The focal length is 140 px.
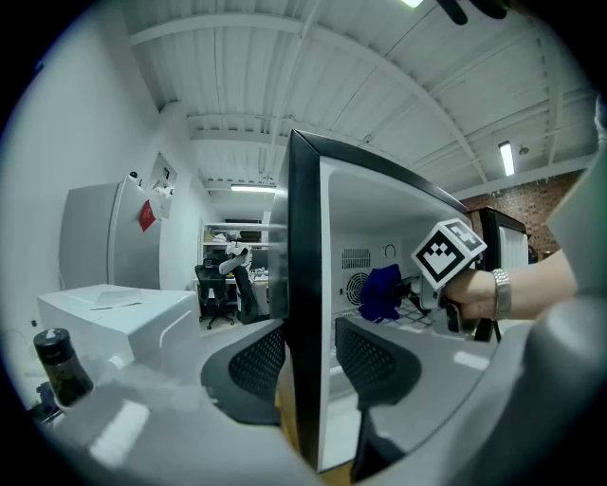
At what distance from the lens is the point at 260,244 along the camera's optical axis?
3090mm

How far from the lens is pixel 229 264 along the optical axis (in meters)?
1.43

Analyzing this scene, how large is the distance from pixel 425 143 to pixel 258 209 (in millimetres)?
3864

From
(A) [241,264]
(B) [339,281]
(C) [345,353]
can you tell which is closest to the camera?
(C) [345,353]

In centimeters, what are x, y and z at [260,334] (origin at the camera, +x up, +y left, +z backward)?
(-5.0, 2.7, -7.1)

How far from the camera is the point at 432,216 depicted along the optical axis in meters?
0.20

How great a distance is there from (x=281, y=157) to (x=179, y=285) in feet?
8.92

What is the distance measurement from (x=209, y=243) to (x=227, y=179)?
154.6 cm

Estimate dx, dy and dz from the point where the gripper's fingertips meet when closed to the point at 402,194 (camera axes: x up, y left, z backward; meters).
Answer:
(0.110, -0.093, -0.024)

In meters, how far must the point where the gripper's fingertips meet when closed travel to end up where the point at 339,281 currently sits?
0.23

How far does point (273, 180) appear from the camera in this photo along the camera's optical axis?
3.10 m

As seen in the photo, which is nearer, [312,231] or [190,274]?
[312,231]

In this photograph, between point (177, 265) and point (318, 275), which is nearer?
point (318, 275)

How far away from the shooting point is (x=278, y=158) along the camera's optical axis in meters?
2.35

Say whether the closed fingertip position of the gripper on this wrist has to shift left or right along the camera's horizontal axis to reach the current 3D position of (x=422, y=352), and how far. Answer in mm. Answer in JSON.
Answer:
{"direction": "right", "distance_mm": 41}

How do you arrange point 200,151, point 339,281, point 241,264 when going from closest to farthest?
point 339,281, point 241,264, point 200,151

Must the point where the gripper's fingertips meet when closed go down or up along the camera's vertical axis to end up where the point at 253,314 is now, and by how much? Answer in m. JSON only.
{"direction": "down", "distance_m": 0.706}

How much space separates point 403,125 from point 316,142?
252.1cm

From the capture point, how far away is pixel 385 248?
0.38m

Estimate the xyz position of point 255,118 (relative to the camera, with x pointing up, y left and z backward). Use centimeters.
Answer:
(176.1, 73.0, -150.0)

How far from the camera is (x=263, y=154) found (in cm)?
222.8

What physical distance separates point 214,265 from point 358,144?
309.4 centimetres

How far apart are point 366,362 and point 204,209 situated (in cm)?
386.6

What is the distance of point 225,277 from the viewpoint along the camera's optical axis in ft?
7.46

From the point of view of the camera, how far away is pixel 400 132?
1587 millimetres

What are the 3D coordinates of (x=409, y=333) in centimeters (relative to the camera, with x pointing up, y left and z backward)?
(-4.7, -5.4, -6.1)
